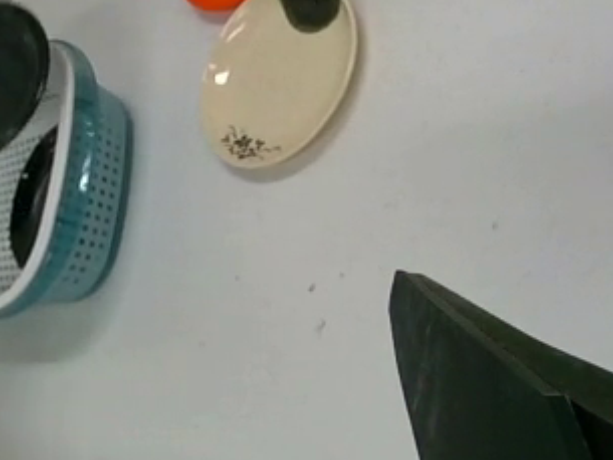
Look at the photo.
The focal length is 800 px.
Q: Determine the distance from the surface at x=7, y=440 to the surface at x=310, y=21. (Unit: inches) Tell me briefly.
A: Just about 18 inches.
Q: How far away from the viewer does the surface at x=7, y=440 sit in inches? Tell me briefly.
A: That's 28 inches.
Q: depth from camera for the surface at x=310, y=21
(Unit: inches) Tell me briefly.
A: 23 inches or so.
Q: What's the additional depth of the surface at x=9, y=332 compared with the surface at x=218, y=41 in inches? Tell me briefly.
A: Close to 5 inches.
Q: Is the surface at x=493, y=430 at a shallower depth than the surface at x=83, y=356?
A: Yep.
Q: At what distance from the camera does the surface at x=5, y=260 appear in inches? Tell me briefly.
A: I'd estimate 31 inches.
Q: Give an estimate of the distance between the surface at x=493, y=430 and the surface at x=9, y=332. (Unit: inches) Tell me briefly.
A: Just about 28 inches.
